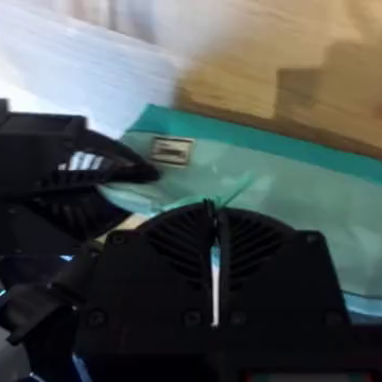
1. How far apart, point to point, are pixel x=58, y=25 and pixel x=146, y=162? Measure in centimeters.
14.6 centimeters
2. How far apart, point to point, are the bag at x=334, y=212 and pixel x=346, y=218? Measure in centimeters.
0.7 centimeters
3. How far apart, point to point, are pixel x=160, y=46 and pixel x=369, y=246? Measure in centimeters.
19.2 centimeters
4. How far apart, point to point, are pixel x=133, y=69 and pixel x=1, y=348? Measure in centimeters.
29.7 centimeters
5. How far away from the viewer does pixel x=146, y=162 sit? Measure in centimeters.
26.3 centimeters
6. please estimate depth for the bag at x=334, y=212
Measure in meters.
0.222 meters
